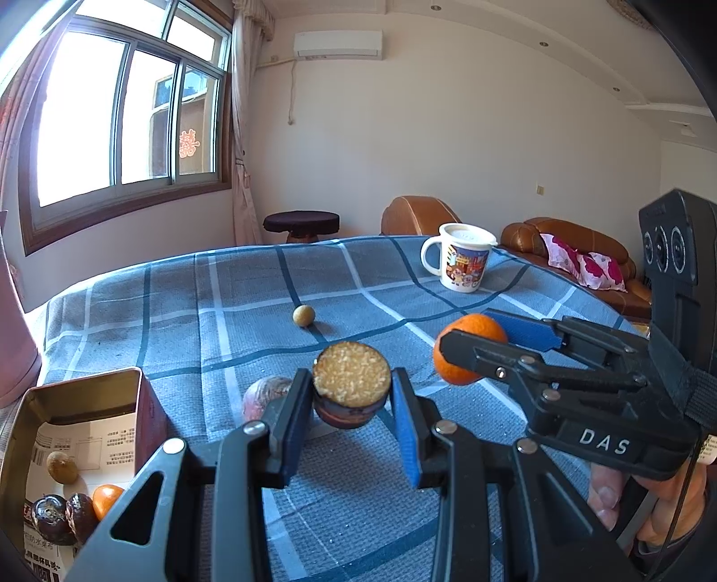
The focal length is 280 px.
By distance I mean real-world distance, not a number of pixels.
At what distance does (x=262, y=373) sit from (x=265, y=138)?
2.565m

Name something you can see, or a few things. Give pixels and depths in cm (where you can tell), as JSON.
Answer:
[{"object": "cartoon mug", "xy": [461, 257], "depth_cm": 40.5}, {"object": "small yellowish fruit", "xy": [303, 315], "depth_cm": 31.5}, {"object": "checked blue cloth", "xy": [251, 296], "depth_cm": 35.2}, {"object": "tin box", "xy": [84, 393]}]

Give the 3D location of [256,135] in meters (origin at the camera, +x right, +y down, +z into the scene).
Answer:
(-0.871, -1.590, 2.088)

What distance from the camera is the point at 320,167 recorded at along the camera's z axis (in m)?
2.240

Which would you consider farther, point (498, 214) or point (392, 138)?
point (498, 214)

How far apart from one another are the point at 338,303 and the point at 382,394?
273mm

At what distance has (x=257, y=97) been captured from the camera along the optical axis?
190.2cm

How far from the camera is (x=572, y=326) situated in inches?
5.08

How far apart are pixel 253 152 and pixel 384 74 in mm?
1423

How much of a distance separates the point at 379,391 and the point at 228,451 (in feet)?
0.209

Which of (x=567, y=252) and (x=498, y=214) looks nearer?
(x=567, y=252)

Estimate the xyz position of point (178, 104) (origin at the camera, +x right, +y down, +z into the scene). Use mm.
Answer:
(-1103, -1293, 1125)

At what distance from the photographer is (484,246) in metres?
0.386

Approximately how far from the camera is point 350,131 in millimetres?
2074

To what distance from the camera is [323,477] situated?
0.504ft

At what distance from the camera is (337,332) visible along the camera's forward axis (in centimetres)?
31.3

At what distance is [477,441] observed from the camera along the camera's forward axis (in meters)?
0.069

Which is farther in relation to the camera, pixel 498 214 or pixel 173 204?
pixel 498 214
